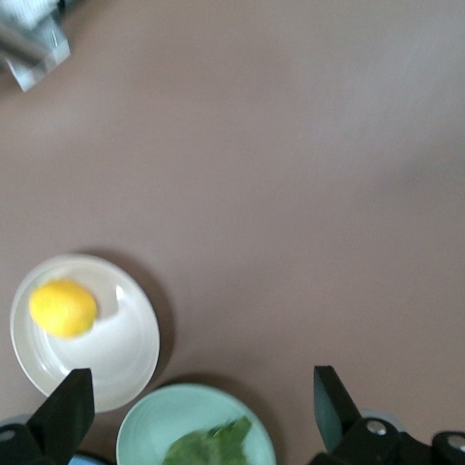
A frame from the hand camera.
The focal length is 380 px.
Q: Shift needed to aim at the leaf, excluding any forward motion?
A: Right by 0.1 cm, down by 23.2 cm.
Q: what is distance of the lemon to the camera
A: 43.0 cm.
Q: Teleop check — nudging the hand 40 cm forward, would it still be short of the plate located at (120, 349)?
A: No.
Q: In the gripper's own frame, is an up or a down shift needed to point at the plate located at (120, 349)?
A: Down.
